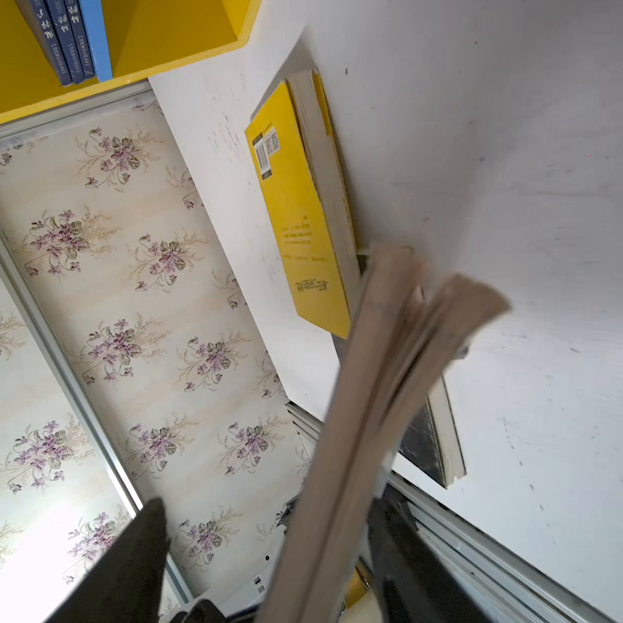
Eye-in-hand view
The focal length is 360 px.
**Look at the yellow book at (289, 135): is the navy book at (43, 22) to its left or its right in the photo?**
Left.

**Would the fingertips overshoot the level of the yellow book at (289, 135) were the gripper moved 40 cm forward along its axis? (Y/N)**
Y.

**Down or up: in the picture, where is the navy book at (43, 22) compared with the yellow book at (289, 135)?**
Up.

